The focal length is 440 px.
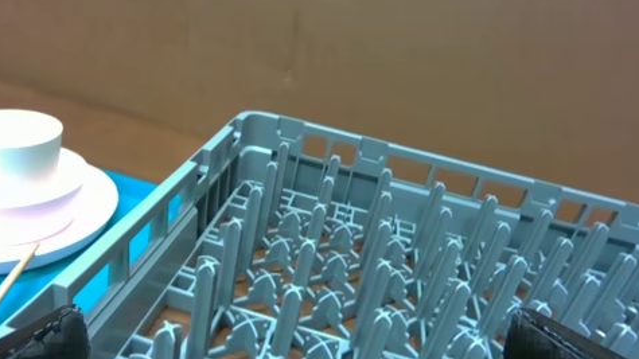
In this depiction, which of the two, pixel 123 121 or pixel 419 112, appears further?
pixel 123 121

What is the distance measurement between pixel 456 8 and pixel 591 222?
0.279m

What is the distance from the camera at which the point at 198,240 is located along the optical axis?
38.7 centimetres

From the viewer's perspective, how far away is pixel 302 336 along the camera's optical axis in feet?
1.073

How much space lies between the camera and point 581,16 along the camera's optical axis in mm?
496

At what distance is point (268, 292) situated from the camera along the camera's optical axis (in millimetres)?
359

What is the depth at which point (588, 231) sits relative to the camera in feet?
1.518

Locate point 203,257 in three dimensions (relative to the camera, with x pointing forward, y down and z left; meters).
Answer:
(0.383, 0.069, 0.103)

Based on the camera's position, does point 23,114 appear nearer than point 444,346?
No

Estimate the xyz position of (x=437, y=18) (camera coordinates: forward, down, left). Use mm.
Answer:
(526, -194, -141)

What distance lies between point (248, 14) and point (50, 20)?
323 millimetres

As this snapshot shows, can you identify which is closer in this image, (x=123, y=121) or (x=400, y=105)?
(x=400, y=105)

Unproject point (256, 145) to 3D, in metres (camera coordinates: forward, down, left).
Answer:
(0.488, -0.038, 0.072)

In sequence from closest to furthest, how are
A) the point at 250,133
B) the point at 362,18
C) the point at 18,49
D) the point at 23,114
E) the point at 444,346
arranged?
the point at 444,346
the point at 23,114
the point at 250,133
the point at 362,18
the point at 18,49

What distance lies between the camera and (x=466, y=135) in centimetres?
57.2

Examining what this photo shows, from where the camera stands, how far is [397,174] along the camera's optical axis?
0.512m

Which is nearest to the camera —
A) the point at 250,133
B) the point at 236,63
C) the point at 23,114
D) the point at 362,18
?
the point at 23,114

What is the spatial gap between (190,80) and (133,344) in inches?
16.87

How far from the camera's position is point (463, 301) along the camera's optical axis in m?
0.299

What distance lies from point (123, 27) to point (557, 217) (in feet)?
2.017

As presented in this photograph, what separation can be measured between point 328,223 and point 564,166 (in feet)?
1.035

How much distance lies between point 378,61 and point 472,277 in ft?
0.952

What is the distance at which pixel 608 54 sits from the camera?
1.659 ft
